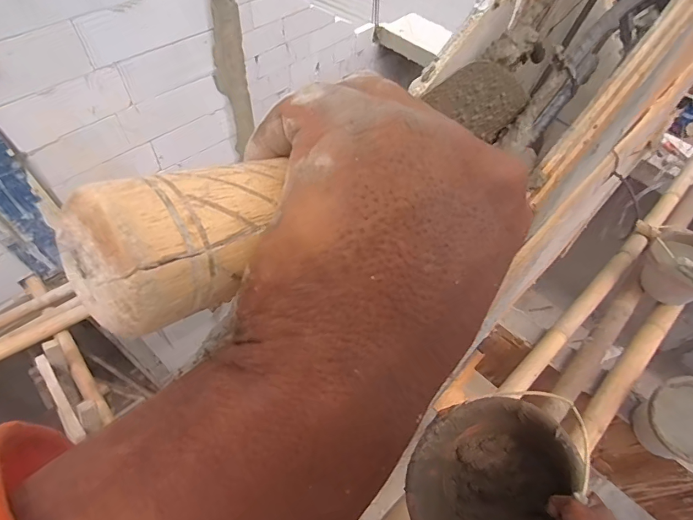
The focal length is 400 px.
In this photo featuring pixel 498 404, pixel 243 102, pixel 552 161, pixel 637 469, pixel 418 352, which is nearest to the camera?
pixel 418 352

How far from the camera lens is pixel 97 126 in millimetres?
1670

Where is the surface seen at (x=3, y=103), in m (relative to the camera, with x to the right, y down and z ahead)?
(-1.218, -0.555, 1.375)

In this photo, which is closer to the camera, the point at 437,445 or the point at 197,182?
the point at 197,182

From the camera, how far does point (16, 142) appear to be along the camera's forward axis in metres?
1.471

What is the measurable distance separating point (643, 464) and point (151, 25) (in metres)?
2.480

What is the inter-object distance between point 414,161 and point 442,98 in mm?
126

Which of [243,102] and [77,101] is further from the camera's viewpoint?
[243,102]

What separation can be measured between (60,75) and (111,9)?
0.312m

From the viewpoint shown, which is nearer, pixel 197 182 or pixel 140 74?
pixel 197 182

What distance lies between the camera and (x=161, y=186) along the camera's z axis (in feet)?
0.268

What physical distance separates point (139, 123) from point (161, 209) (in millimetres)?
2040

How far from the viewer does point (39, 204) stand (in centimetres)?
162.5

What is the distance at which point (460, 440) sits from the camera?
0.797m

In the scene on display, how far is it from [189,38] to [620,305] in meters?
2.096

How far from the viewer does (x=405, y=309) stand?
0.091 metres

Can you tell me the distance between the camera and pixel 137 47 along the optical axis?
159.6cm

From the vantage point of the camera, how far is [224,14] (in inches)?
68.68

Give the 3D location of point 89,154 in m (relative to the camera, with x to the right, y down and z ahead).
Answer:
(-1.124, -0.461, 1.707)

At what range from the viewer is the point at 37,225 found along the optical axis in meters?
1.684

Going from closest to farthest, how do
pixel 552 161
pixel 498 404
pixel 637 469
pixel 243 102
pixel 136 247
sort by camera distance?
pixel 136 247 < pixel 552 161 < pixel 498 404 < pixel 637 469 < pixel 243 102

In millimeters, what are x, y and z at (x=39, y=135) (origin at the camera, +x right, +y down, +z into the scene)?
(-1203, -489, 1526)

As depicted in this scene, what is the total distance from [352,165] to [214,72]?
2.104m
